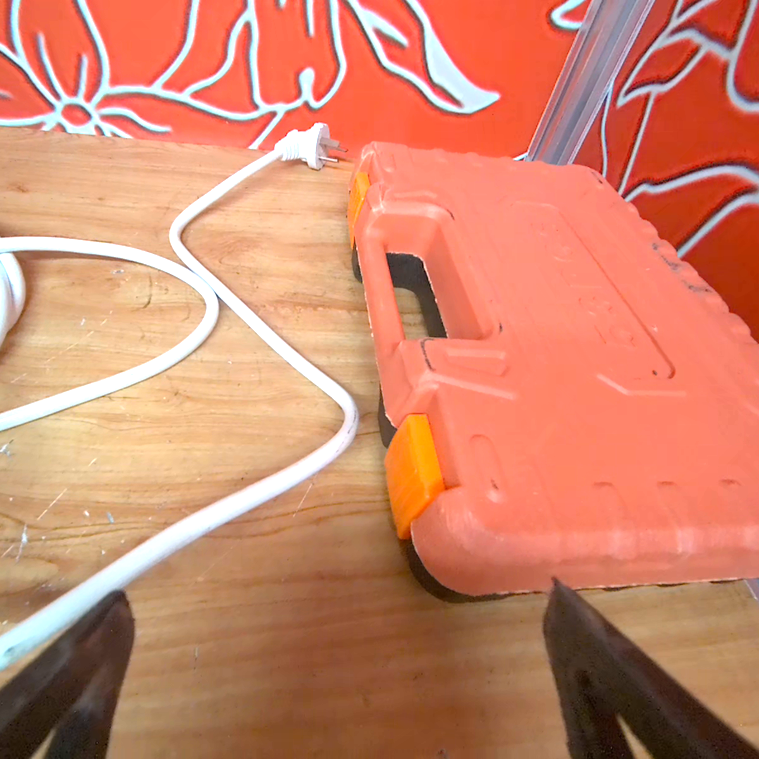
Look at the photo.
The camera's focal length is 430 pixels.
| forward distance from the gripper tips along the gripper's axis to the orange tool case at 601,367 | 103 millimeters |
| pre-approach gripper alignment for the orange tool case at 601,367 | right 112 millimeters, up 7 millimeters |
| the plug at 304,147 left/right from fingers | left 35 millimeters |
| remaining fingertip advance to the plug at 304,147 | 347 millimeters |
